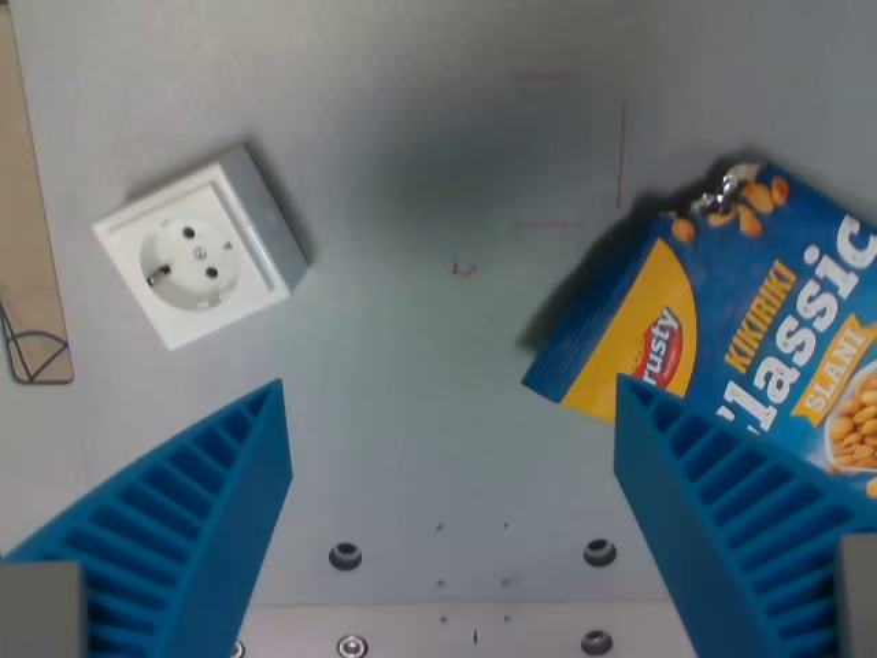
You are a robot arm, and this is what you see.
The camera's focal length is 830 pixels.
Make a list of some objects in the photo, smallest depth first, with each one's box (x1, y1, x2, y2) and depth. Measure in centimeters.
1. white power socket: [93, 147, 307, 350], 36.0 cm
2. blue peanut snack bag: [523, 164, 877, 498], 37.3 cm
3. brown wooden board: [0, 0, 73, 384], 40.8 cm

